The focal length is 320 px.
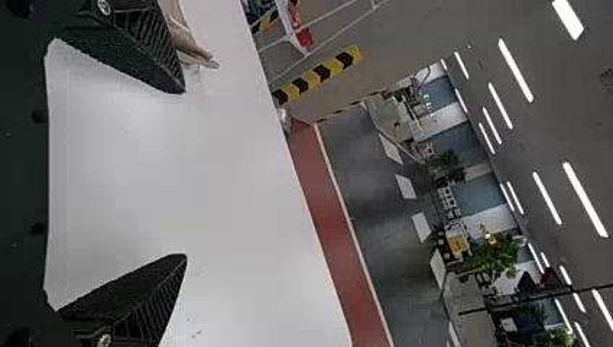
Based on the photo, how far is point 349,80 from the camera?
98.14 inches

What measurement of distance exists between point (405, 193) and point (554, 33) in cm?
399.9

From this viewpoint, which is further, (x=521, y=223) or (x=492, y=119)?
(x=521, y=223)

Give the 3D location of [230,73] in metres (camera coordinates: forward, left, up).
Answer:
(0.471, 0.121, 0.149)

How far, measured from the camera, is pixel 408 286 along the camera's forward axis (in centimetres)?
412.9

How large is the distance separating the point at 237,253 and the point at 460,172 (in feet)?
50.97

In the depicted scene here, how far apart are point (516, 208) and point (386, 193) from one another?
9480 mm

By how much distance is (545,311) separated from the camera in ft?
36.71

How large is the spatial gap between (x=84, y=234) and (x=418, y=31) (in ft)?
7.68

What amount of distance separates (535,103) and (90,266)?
21.788 ft

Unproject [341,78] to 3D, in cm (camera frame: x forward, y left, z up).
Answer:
(244.3, -23.9, 72.7)

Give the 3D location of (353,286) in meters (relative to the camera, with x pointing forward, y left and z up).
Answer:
(2.567, -0.346, -0.941)

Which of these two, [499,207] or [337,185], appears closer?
[337,185]

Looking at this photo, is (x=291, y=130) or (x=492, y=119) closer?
(x=291, y=130)

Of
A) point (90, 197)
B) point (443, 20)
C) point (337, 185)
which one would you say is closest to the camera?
point (90, 197)

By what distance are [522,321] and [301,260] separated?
1421.6 centimetres

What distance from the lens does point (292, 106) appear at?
262.7cm

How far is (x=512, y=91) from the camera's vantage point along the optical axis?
6.36 metres

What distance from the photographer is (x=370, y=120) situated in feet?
22.23

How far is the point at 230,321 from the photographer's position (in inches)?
11.45

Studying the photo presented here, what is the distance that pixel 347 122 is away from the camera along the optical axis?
15.589 feet

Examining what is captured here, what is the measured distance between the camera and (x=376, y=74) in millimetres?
2549

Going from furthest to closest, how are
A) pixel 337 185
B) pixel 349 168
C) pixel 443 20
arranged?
pixel 349 168
pixel 337 185
pixel 443 20
